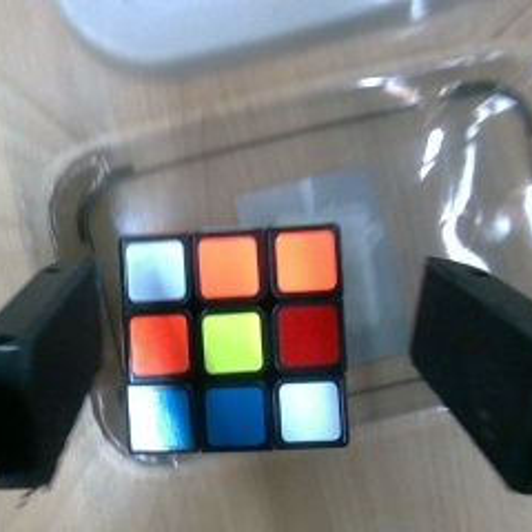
how wide would u say the colour cube is
No need to be exact.
5 cm
Depth estimate for the colour cube, please. No need to be exact.
12 cm
